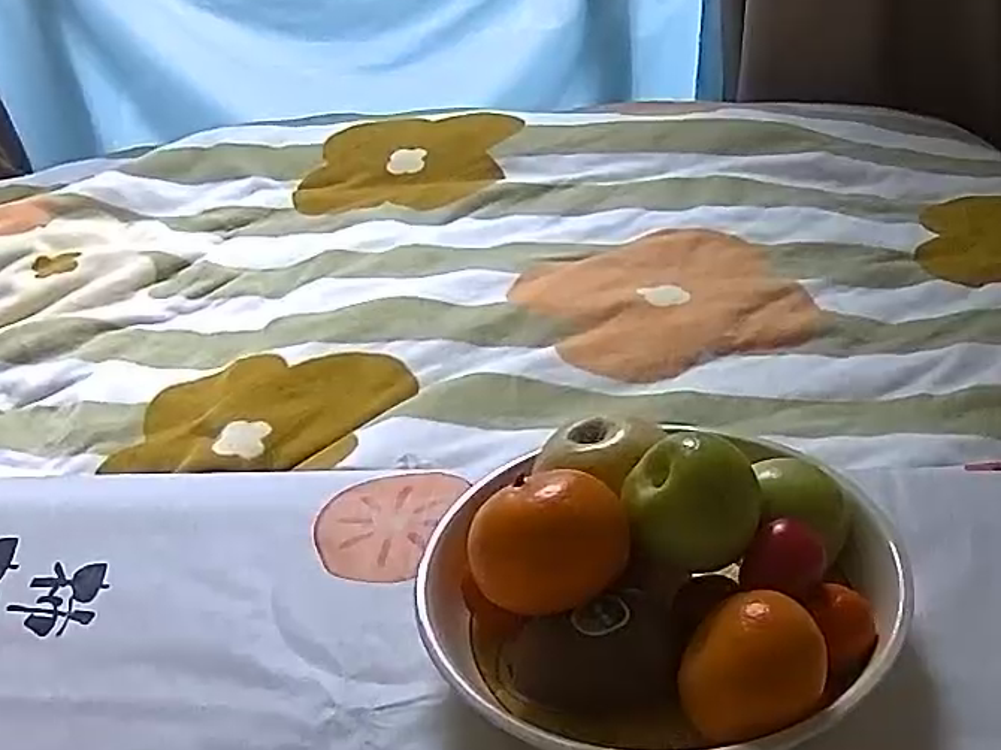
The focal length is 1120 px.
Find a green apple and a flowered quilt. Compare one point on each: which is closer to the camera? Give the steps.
Green apple: at (688, 493), depth ≈ 41.8 cm
Flowered quilt: at (853, 284), depth ≈ 107.1 cm
Depths: 41.8 < 107.1
Closer to the camera: green apple
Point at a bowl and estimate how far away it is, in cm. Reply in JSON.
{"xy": [871, 561], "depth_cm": 46.5}
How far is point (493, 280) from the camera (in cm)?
109.2
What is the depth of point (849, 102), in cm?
155.8
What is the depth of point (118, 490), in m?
0.560
